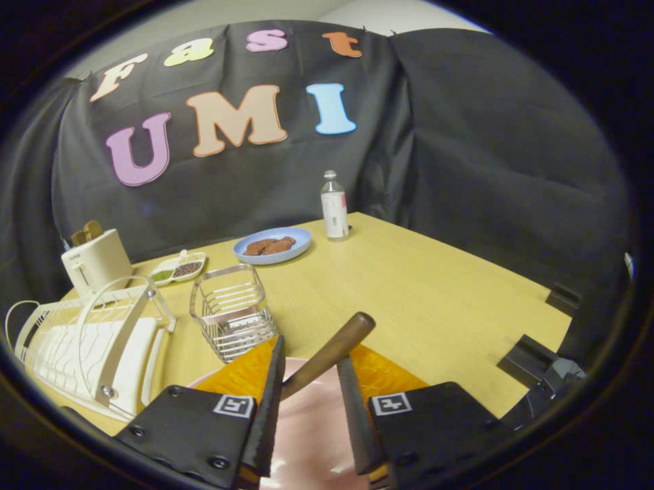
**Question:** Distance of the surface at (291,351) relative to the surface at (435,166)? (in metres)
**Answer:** 1.02 m

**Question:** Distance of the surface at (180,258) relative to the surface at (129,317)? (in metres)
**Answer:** 0.40 m

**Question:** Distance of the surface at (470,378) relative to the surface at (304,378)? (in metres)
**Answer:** 0.18 m

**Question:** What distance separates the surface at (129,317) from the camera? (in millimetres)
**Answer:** 179 mm

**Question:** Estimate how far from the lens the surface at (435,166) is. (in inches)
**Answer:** 35 in

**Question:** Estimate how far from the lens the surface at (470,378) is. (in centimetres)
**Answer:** 15 cm

